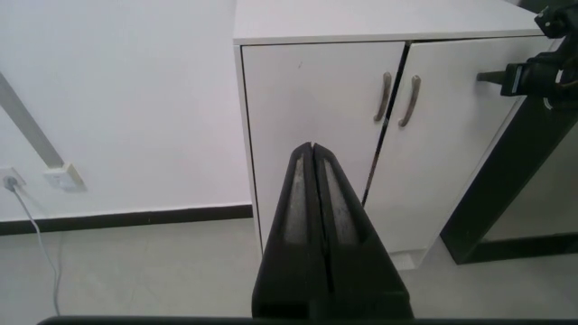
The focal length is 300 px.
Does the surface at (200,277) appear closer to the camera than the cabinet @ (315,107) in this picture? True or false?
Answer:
false
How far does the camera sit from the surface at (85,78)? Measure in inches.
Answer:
26.9 in
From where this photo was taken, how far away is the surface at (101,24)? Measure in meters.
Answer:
0.611 m
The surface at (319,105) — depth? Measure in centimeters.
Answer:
47.6 cm
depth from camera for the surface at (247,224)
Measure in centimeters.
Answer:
105.7 cm
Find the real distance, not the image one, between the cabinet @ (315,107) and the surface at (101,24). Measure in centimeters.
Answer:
49.4 cm
